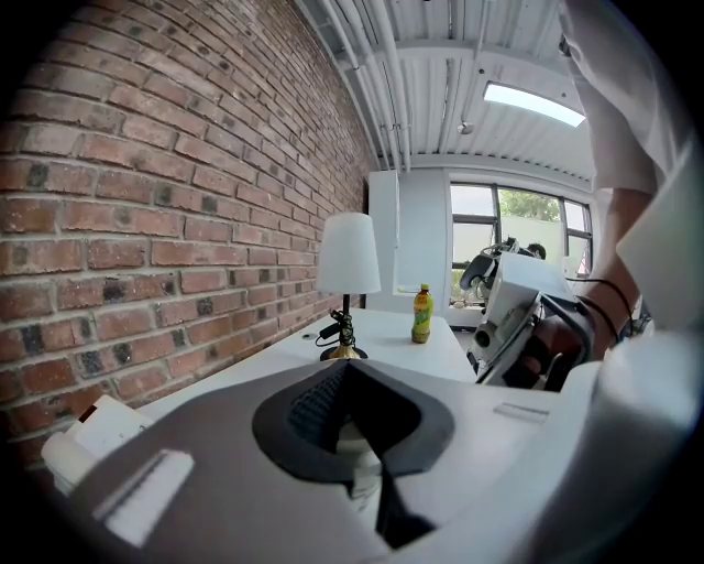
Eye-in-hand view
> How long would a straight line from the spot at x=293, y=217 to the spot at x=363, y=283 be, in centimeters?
Close to 43.5 centimeters.
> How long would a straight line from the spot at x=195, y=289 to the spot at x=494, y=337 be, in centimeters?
Close to 50.0 centimeters.
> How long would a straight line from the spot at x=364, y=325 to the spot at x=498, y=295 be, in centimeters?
Close to 67.2 centimeters.
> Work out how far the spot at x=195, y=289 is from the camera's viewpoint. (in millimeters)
Around 285 millimeters.
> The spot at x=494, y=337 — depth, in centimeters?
Roughly 12.0 centimeters.
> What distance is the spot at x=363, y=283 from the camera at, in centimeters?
Roughly 33.5 centimeters from the viewpoint.
